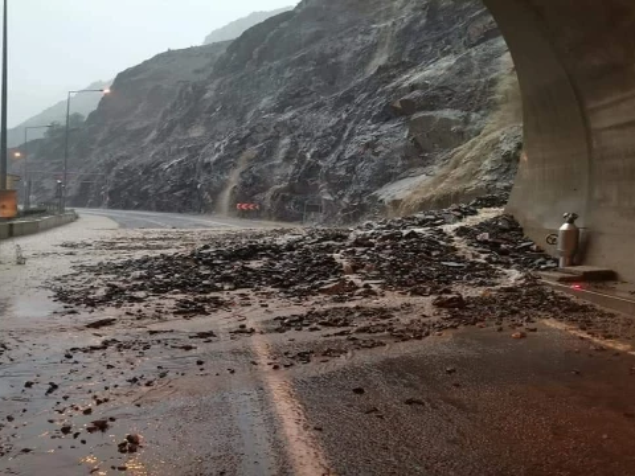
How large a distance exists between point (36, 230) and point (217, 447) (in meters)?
28.4

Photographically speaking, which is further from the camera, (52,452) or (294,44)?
(294,44)

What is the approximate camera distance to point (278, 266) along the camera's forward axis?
1349 cm

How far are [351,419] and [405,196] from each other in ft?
87.0

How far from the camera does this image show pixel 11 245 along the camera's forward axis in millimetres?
21352

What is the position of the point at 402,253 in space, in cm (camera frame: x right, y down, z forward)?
(191, 34, 1383)

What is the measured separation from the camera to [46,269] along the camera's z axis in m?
14.8

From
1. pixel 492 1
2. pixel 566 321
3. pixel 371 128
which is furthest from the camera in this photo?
pixel 371 128

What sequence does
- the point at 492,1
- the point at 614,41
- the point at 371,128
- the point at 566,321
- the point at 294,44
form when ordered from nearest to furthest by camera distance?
the point at 566,321, the point at 614,41, the point at 492,1, the point at 371,128, the point at 294,44

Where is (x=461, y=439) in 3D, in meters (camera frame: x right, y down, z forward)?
(0.94, 1.33, 4.07)

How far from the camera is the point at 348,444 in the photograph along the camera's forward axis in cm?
397

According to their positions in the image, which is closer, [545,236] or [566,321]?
[566,321]

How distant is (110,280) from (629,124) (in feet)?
32.6

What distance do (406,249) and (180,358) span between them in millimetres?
8631

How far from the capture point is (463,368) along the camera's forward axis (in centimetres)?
590

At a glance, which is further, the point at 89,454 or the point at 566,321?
the point at 566,321

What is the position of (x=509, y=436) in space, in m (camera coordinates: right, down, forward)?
(1.28, 1.32, 4.11)

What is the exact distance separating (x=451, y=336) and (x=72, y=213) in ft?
143

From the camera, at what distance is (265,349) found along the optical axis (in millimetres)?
6780

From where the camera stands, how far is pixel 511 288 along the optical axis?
34.0 ft

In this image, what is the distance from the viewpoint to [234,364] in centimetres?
610

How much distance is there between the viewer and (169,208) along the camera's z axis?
223 ft

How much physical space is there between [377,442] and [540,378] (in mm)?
2187
